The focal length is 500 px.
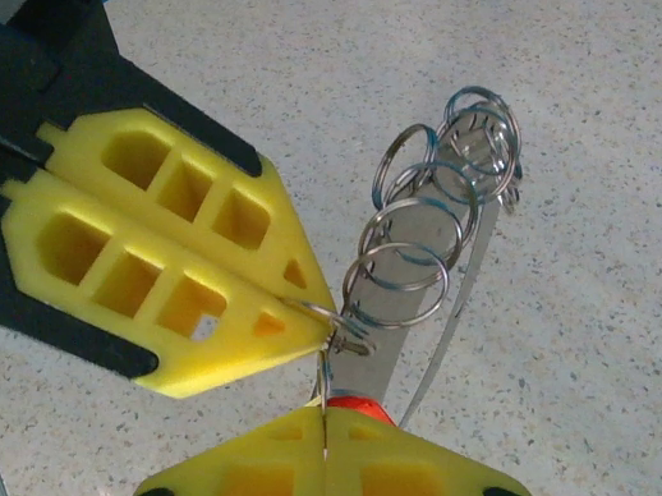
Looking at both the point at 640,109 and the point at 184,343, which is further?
the point at 640,109

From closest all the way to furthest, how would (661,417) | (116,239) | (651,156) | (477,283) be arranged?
1. (116,239)
2. (661,417)
3. (477,283)
4. (651,156)

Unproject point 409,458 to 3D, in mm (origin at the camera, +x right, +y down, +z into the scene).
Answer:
(11, 30, 71)

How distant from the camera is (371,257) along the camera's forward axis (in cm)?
11.3

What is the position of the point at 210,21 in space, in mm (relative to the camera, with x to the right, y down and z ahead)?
(-113, -212, 463)

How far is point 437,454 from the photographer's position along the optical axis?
7.2cm

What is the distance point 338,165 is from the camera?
0.35 m

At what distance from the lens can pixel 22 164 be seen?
8.2 cm

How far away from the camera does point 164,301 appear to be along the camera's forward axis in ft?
0.29

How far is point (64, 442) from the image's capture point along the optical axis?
0.28m

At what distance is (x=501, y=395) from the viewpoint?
0.859 feet

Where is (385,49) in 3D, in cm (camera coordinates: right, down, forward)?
(4.4, -16.2, 40.9)

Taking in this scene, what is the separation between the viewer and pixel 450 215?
118 mm

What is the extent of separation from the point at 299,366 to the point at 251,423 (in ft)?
0.13

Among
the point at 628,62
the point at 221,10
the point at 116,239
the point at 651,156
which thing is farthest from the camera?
the point at 221,10

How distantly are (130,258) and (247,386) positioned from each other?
0.689 ft

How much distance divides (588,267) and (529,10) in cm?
23.6

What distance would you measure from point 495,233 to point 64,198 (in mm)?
270

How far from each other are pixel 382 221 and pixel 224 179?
1.48 inches

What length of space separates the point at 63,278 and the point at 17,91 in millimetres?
33

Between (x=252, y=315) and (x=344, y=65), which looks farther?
(x=344, y=65)

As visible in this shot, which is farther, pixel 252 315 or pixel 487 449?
pixel 487 449

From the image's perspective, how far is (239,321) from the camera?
0.09 metres
